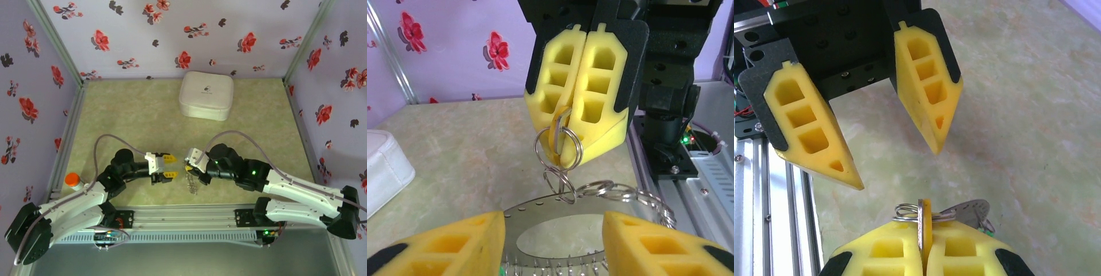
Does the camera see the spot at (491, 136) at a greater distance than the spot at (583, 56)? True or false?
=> true
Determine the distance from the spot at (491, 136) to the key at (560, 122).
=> about 454 mm
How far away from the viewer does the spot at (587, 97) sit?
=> about 103 mm
